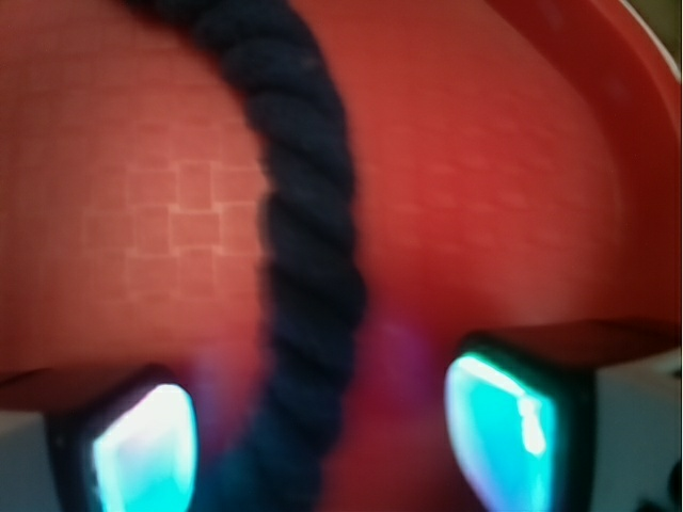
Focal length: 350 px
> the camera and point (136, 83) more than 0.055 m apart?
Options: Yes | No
Yes
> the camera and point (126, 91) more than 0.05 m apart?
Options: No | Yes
Yes
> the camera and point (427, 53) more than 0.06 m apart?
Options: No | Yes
Yes
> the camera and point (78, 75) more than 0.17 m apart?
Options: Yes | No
No
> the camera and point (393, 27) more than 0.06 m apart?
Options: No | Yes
Yes
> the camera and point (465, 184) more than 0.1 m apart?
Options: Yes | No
No
